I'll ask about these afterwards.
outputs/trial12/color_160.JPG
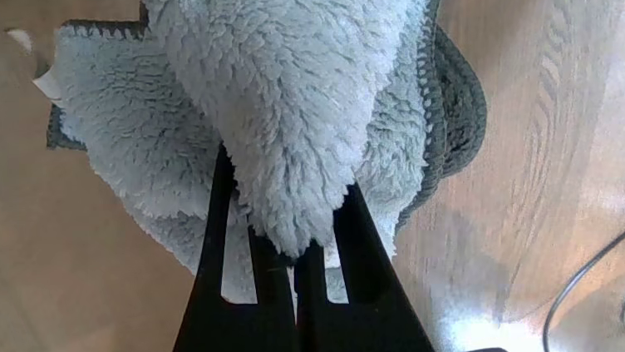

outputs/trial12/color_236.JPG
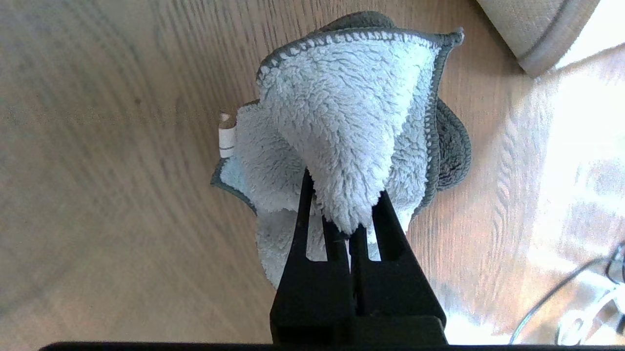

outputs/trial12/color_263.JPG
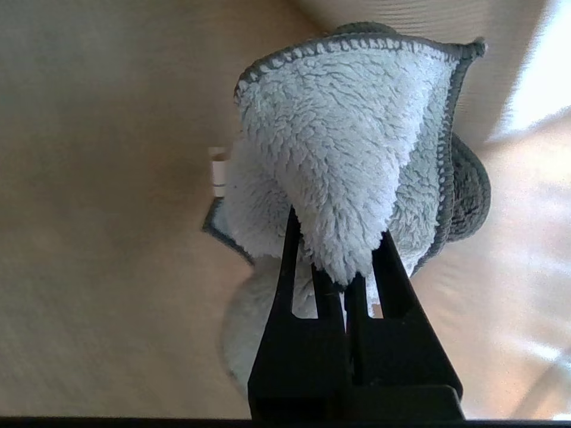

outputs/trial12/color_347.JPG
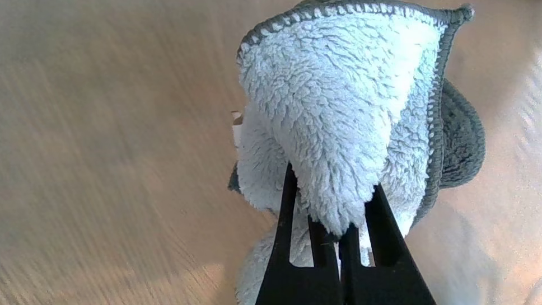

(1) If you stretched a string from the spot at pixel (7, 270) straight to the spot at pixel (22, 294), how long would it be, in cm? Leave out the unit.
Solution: 2.8
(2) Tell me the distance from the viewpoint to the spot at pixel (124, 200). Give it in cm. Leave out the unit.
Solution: 33.8
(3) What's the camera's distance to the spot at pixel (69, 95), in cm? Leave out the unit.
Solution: 29.6
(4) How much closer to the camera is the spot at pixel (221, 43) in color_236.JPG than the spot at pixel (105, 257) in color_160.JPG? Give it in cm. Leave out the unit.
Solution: 10.9
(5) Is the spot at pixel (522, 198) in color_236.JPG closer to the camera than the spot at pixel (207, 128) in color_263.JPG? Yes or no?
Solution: No
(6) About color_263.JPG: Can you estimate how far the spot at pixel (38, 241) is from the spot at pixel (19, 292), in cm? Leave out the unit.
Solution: 2.7
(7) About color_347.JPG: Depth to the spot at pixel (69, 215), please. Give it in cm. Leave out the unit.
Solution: 33.4
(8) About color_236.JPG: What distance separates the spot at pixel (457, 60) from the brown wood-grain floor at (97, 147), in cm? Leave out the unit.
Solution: 34.7
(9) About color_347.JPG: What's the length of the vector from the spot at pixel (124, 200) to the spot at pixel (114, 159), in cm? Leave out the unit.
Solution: 4.0
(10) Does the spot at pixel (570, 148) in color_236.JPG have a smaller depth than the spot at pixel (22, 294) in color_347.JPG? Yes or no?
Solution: No
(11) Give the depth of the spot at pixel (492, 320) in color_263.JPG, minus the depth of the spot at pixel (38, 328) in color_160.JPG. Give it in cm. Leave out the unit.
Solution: 20.1
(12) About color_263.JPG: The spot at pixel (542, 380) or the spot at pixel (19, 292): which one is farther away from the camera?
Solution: spot at pixel (542, 380)
